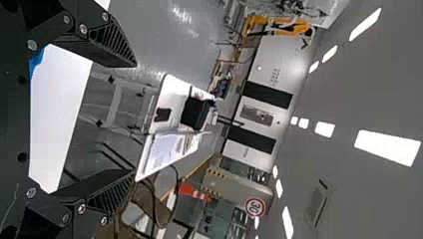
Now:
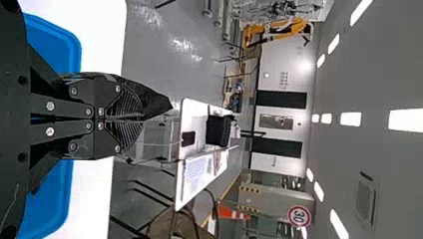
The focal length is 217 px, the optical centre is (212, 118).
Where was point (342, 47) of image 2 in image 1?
[337, 58]
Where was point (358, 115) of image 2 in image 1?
[332, 127]
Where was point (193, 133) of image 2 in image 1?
[168, 111]
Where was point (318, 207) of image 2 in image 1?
[274, 202]
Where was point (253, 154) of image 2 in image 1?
[228, 142]
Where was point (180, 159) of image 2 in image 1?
[149, 133]
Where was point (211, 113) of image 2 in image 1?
[192, 94]
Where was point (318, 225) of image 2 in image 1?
[270, 218]
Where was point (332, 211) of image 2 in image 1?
[285, 208]
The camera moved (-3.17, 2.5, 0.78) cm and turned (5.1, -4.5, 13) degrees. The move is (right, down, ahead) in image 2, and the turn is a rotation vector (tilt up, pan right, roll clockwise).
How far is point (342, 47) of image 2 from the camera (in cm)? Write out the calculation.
Same point in image 1: (337, 58)
Lens distortion: small
Without the rotation = (337, 58) rotated by (-5.1, 4.5, -13) degrees = (342, 47)
Parallax in x = 342 - 342 = 0 px, too small to triangulate
Depth ~ 545.4 cm
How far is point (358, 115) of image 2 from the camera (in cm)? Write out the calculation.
Same point in image 1: (332, 127)
Lens distortion: small
Without the rotation = (332, 127) rotated by (-5.1, 4.5, -13) degrees = (357, 116)
Parallax in x = 357 - 358 = -1 px, too small to triangulate
Depth ~ 409.3 cm
